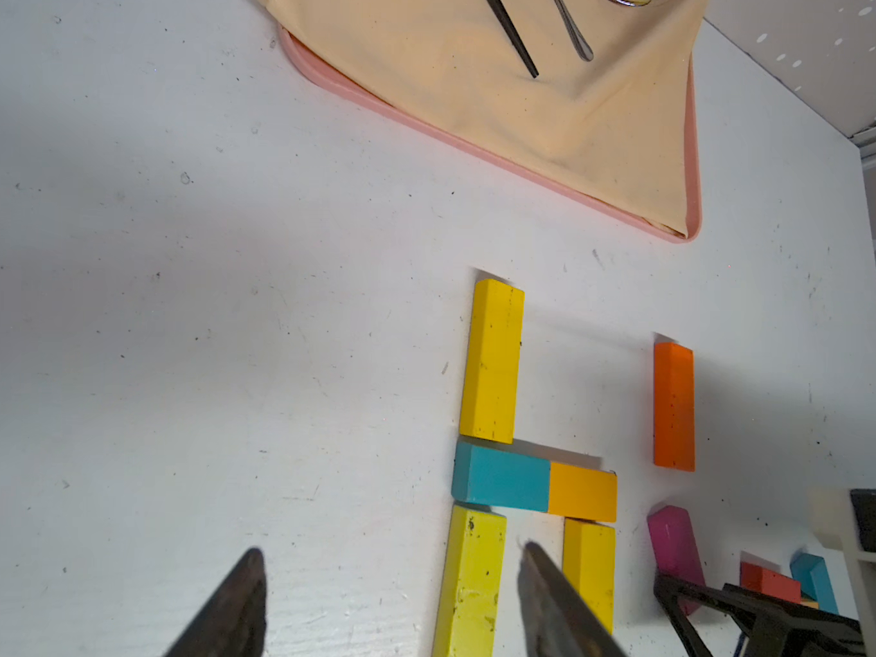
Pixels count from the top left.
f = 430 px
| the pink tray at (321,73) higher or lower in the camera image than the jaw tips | higher |
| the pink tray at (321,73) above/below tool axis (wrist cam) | 9.3 centimetres up |
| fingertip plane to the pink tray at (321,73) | 21.1 centimetres |
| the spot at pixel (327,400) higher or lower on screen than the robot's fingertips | higher |
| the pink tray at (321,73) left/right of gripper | left |
